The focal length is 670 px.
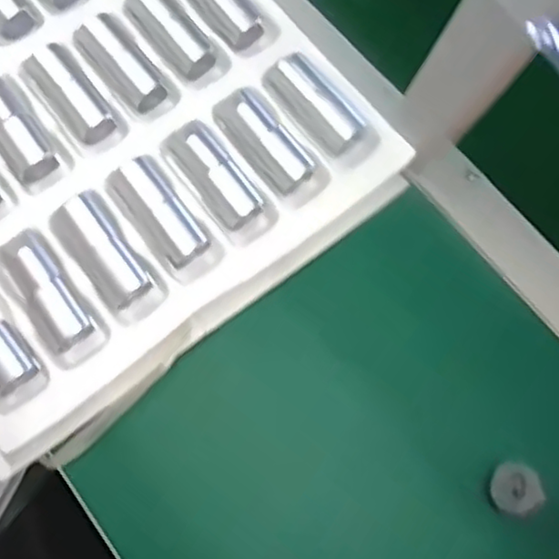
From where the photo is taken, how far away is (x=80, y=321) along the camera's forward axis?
0.393 meters

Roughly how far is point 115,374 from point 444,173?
0.262m

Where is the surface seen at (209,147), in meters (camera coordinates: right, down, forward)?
(-0.046, -0.086, 0.428)

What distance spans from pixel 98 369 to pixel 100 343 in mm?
23

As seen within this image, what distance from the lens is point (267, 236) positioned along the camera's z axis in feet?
1.413

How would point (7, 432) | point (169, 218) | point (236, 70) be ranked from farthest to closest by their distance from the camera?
point (236, 70), point (169, 218), point (7, 432)

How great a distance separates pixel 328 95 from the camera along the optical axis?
17.35 inches

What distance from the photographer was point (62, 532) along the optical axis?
53.9 centimetres

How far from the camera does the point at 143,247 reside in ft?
1.395

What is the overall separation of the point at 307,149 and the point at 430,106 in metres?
0.086

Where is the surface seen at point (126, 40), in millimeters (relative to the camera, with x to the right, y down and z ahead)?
(-106, -165, 440)

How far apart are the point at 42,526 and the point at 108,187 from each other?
30.1 cm

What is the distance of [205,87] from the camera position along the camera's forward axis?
0.452m

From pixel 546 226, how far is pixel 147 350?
11.08 inches

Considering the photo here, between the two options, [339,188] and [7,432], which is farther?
[339,188]

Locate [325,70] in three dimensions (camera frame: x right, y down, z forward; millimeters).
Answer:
(31, -147, 463)

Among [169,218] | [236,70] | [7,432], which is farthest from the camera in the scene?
[236,70]

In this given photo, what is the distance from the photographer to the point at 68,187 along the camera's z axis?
1.385ft

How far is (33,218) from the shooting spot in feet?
1.363

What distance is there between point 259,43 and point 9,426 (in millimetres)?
304

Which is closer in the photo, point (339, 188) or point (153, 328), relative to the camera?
point (153, 328)

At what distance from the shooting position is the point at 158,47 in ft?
1.516
